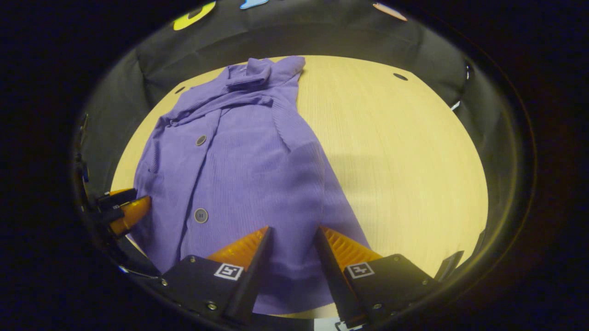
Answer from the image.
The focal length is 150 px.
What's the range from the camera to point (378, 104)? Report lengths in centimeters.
22.8 cm
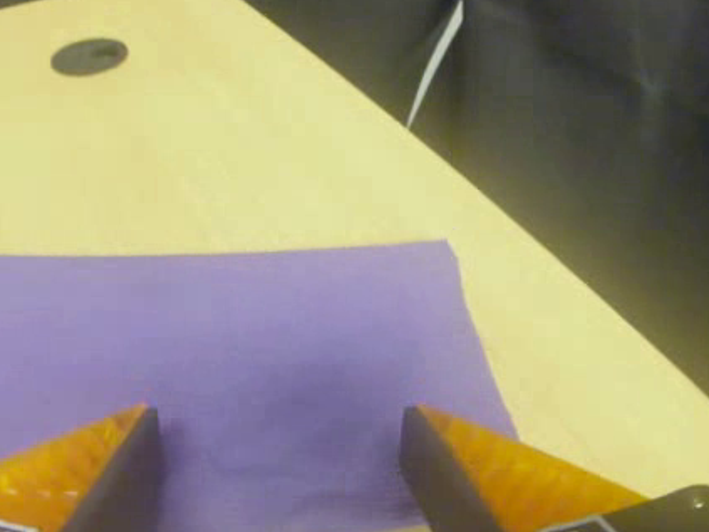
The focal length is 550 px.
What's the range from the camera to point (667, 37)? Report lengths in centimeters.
39.1 cm
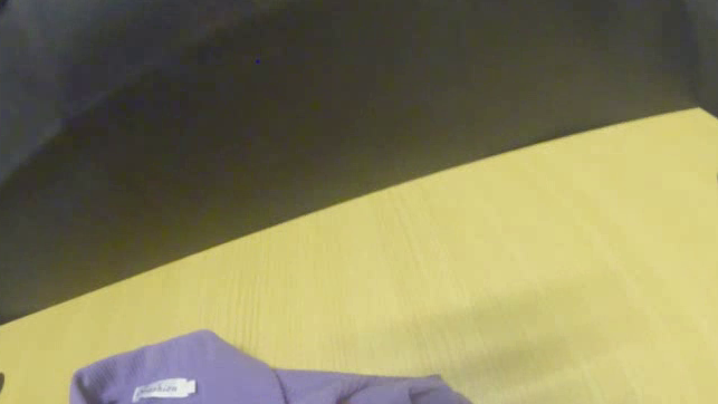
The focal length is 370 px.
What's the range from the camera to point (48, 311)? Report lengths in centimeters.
33.0 cm
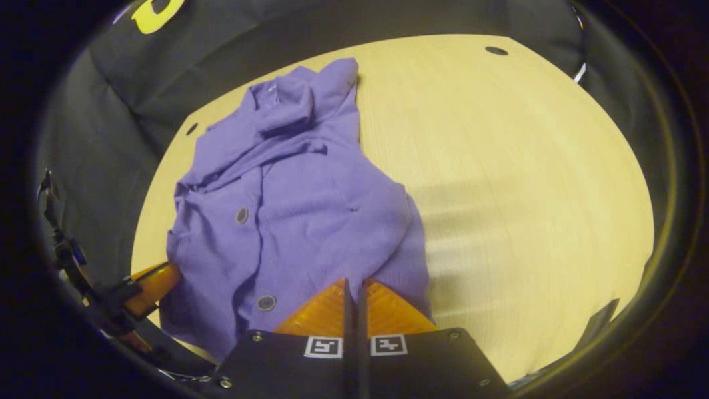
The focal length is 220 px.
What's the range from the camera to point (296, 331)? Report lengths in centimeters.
8.0 cm
